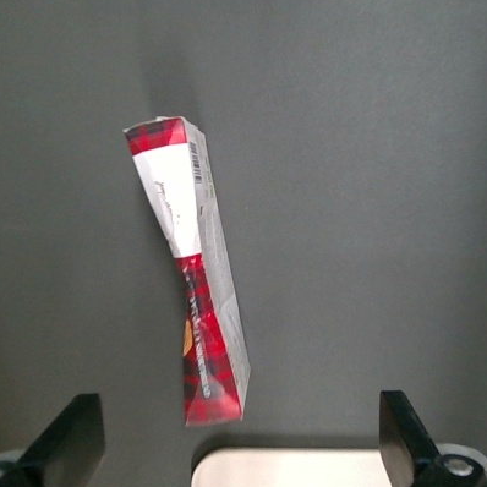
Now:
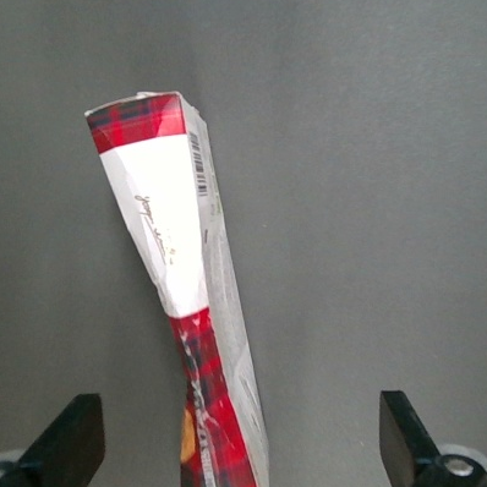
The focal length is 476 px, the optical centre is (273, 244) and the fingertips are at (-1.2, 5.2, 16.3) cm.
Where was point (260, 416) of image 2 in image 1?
[243, 343]
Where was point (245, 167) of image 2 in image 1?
[232, 165]
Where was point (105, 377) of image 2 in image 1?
[132, 317]
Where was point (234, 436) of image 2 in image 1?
[218, 337]
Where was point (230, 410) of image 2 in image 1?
[215, 321]
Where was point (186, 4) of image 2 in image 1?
[190, 50]
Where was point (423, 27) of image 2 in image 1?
[360, 64]
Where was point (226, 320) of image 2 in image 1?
[217, 272]
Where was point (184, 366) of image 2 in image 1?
[184, 289]
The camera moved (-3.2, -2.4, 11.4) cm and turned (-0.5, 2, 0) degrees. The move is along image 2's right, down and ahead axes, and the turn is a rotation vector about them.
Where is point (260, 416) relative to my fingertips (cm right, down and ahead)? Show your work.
In image 1: (243, 343)
Lens distortion: small
Corrected for the turn = (243, 343) rotated by (0.5, -2, 0) degrees = (226, 339)
Shift in y = 339 - 416 = -77 px
Pixels from centre = 339 - 244 = 95 px
Depth = (focal length * move down - pixels from centre * move ahead) / shift = (476 * (-2.4) - 95 * 11.4) / (-77) = (-1142.4 - 1083) / (-77) = -2225.4 / (-77) = 28.9 cm
Right of the camera = (x - centre x) * depth / focal length = (260 - 273) * 28.9 / 476 = -0.8 cm
Down from the camera = (y - centre y) * depth / focal length = (416 - 244) * 28.9 / 476 = 10.4 cm
Offset = (right, down, depth) - fingertips = (-0.8, 10.4, 28.9) - (-1.2, 5.2, 16.3) = (0.4, 5.2, 12.6) cm
Would closing now pinch that exact spot? no
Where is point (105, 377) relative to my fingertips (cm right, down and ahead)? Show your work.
In image 1: (132, 317)
Lens distortion: small
Corrected for the turn = (132, 317) rotated by (0.5, -2, 0) degrees = (114, 314)
Shift in y = 314 - 377 = -63 px
Pixels from centre = 314 - 244 = 70 px
Depth = (focal length * move down - pixels from centre * move ahead) / shift = (476 * (-2.4) - 70 * 11.4) / (-63) = (-1142.4 - 798) / (-63) = -1940.4 / (-63) = 30.8 cm
Right of the camera = (x - centre x) * depth / focal length = (105 - 273) * 30.8 / 476 = -10.9 cm
Down from the camera = (y - centre y) * depth / focal length = (377 - 244) * 30.8 / 476 = 8.6 cm
Offset = (right, down, depth) - fingertips = (-10.9, 8.6, 30.8) - (-1.2, 5.2, 16.3) = (-9.7, 3.4, 14.5) cm
Would closing now pinch that exact spot? no
